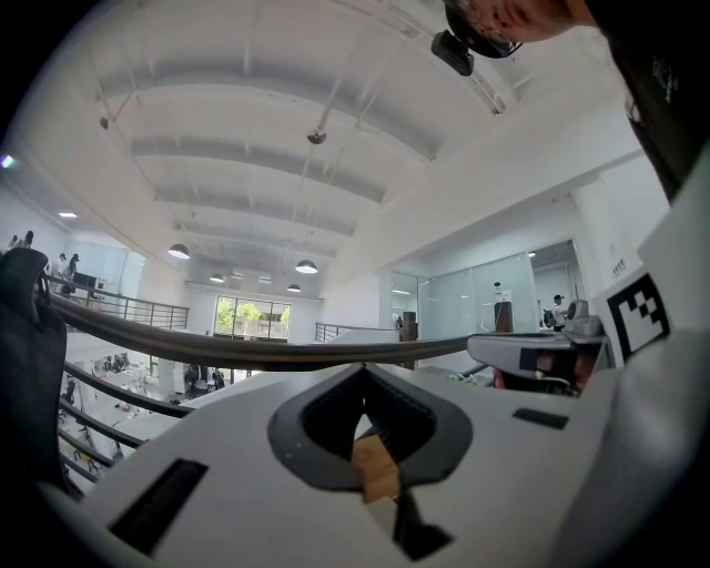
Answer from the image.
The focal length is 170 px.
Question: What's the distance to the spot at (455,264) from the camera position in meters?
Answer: 3.87

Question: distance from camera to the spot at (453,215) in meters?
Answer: 1.93

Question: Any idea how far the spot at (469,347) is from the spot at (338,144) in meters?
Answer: 3.24

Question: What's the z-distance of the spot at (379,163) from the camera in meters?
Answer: 2.67

